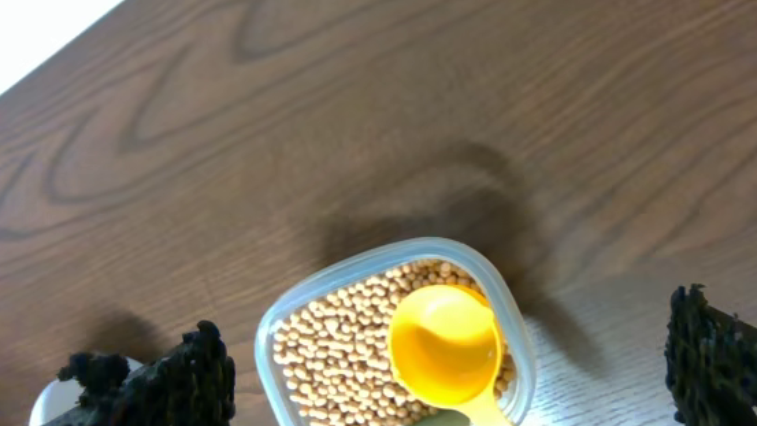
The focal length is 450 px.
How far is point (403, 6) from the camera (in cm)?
30.7
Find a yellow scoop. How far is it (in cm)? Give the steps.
Position in the image: (444, 333)
Edges: (400, 380), (502, 358)
Span in pixels = √((502 − 400)² + (380 − 358)²) = 104 px
True span ≈ 5.9 cm
Depth = focal length × true span / span in pixels = 450 × 5.9 / 104 = 25.5 cm
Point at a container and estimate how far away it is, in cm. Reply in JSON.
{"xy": [371, 263], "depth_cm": 25.0}
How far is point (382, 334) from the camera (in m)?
0.274
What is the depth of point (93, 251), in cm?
39.7
